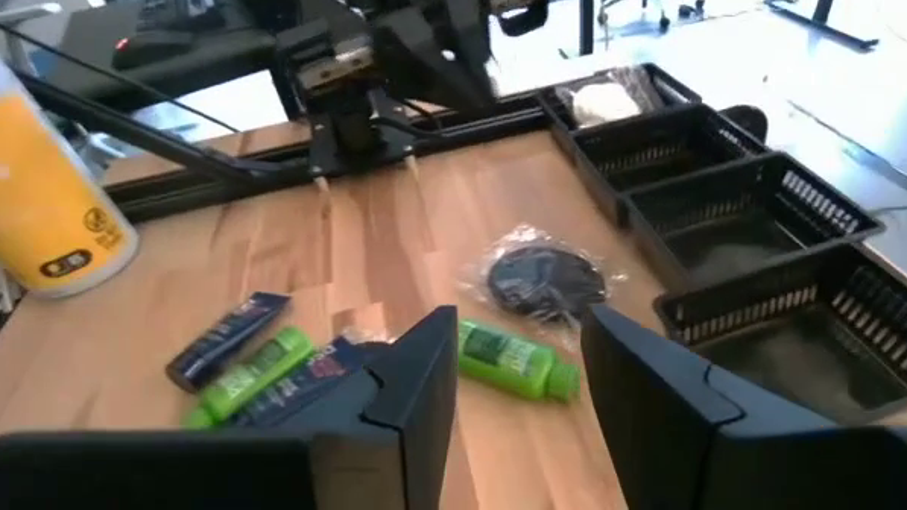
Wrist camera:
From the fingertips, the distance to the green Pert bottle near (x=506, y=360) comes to 9.5 in.
